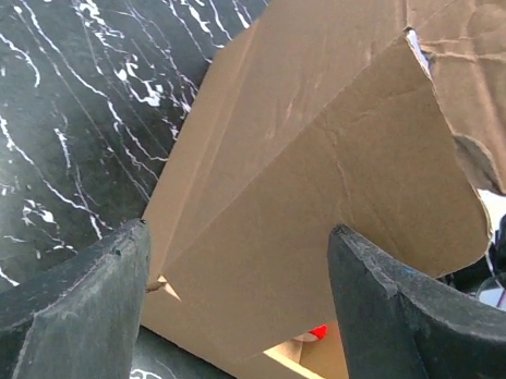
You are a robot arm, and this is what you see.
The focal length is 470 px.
Estimate depth: the box at x=350, y=129. Roughly is fine.
136 mm.
Tell me which way, left or right, the TCP should go for the box at x=350, y=129.
Right.
